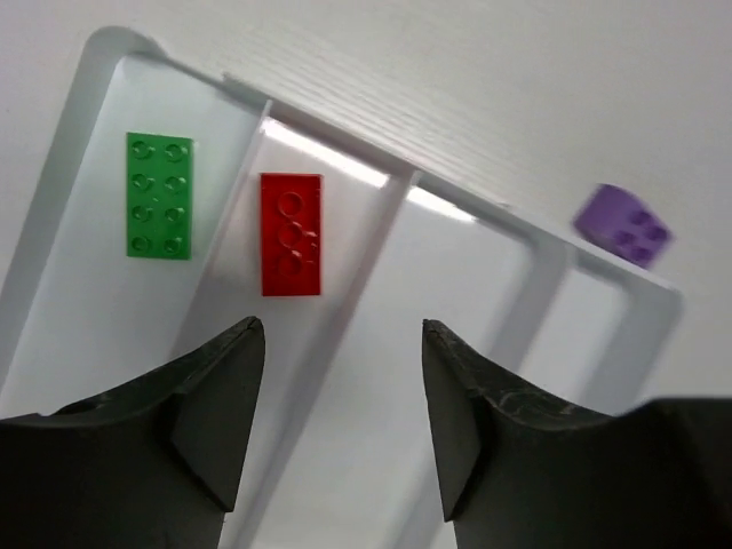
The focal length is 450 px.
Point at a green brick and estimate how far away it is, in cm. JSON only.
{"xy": [158, 159], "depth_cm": 22.6}
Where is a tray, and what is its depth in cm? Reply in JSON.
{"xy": [339, 468], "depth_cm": 28.8}
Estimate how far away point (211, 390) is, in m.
0.10
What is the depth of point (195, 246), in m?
0.25
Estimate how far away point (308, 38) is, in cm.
23.8
